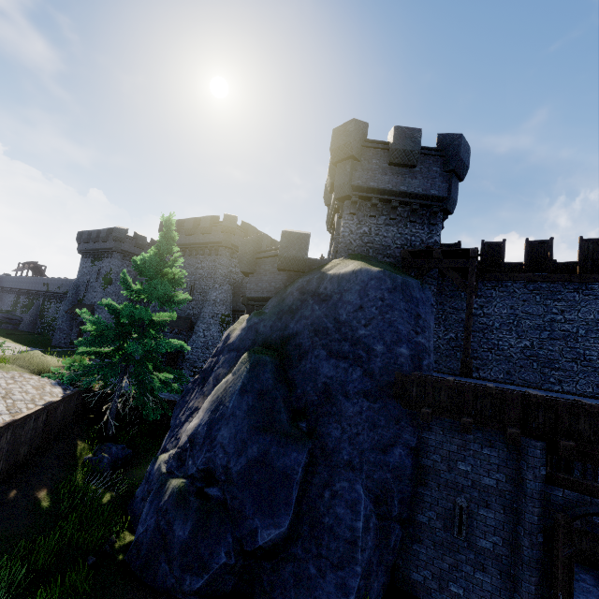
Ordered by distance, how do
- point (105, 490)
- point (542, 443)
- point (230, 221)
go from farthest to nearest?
point (230, 221) → point (105, 490) → point (542, 443)

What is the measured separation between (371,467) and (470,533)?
2855 millimetres

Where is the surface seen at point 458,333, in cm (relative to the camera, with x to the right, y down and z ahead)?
(789, 170, 1489)

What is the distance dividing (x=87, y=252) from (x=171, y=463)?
4503 cm

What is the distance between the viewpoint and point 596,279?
12586 millimetres

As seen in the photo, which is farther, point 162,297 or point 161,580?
point 162,297

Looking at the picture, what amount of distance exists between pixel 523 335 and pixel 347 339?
9132 millimetres

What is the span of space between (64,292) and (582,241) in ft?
215

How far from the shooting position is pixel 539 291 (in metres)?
13.6

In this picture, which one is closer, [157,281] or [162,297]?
[157,281]

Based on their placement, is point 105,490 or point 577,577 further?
point 105,490

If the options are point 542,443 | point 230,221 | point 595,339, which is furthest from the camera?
point 230,221

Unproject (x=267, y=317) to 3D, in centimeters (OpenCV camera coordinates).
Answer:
(-135, 76, 1250)

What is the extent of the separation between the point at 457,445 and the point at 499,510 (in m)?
1.65

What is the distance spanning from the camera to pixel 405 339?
397 inches

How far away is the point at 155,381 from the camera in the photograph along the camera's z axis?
13086mm

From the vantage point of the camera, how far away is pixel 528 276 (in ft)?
45.2

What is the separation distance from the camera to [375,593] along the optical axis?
7660 millimetres

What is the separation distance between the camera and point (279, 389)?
9664mm

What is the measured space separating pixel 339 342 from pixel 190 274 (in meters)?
25.5

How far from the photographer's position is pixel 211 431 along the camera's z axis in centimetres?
891

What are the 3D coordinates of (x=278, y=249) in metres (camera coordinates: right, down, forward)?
(-1.06, -2.53, 15.11)

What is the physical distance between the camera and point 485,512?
7711mm
